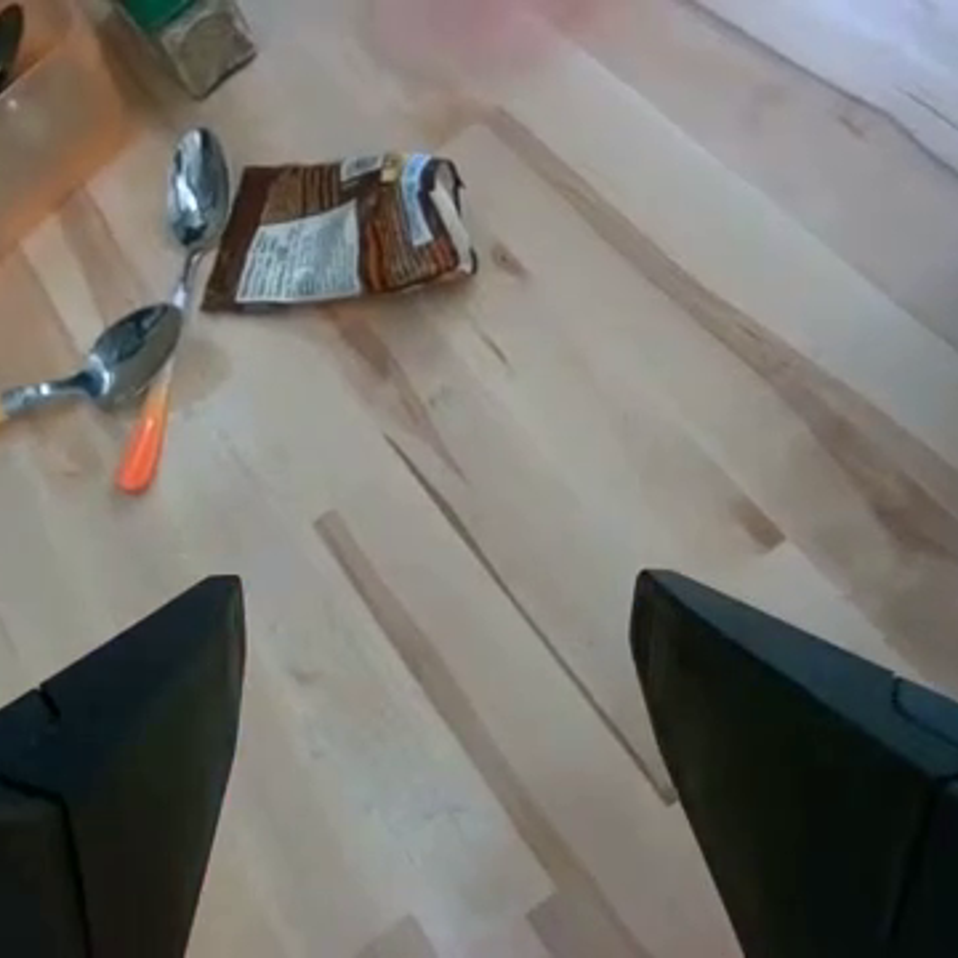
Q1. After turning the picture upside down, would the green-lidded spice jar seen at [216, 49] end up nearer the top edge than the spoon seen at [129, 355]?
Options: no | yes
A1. no

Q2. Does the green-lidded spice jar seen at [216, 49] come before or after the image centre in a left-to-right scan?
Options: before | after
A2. before

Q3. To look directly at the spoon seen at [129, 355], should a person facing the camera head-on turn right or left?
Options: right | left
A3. right

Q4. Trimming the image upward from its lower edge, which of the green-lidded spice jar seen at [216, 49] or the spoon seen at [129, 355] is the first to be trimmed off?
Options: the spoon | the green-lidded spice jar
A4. the spoon

